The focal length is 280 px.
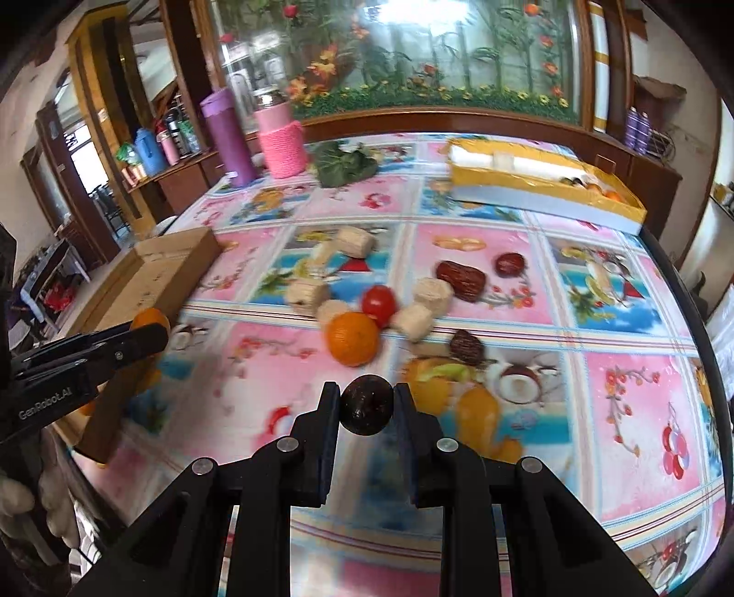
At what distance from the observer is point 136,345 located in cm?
12.7

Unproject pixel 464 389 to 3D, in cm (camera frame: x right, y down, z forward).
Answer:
(6.4, 4.6, 16.6)

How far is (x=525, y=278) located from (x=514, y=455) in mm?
155

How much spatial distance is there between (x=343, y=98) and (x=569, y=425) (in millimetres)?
1458

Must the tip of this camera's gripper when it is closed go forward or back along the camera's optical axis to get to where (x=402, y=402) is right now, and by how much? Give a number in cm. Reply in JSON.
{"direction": "back", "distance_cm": 2.9}

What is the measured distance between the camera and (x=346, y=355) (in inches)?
6.76

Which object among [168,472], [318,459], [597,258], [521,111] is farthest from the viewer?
[521,111]

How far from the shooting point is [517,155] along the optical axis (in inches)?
14.51

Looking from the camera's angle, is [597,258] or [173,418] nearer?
[173,418]

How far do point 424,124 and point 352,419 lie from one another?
128.9 centimetres

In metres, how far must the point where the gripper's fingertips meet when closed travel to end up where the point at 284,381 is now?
0.08

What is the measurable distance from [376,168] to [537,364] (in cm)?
37.7

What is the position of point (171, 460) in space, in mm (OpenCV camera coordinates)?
(-141, 106, 153)

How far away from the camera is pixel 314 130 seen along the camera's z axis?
111.8cm

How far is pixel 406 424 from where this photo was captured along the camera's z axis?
0.09m

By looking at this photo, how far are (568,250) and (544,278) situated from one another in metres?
0.07

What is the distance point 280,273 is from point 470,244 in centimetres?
19.1

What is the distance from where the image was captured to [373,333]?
0.18 metres

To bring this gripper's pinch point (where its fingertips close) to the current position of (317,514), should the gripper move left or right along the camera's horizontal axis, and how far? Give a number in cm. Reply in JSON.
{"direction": "left", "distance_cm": 2.6}

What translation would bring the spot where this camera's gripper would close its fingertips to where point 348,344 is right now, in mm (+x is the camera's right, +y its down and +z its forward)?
(-10, -20, 41)

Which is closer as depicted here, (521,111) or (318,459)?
(318,459)

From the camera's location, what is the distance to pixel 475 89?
2.876 feet

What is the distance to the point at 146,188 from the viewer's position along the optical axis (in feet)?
4.84

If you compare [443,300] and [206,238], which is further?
[206,238]

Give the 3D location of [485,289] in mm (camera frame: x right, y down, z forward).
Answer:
(101, -23, 217)

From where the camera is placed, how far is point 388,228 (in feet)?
0.96

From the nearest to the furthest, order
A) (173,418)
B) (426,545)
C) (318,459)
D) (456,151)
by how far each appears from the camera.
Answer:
(318,459), (426,545), (173,418), (456,151)
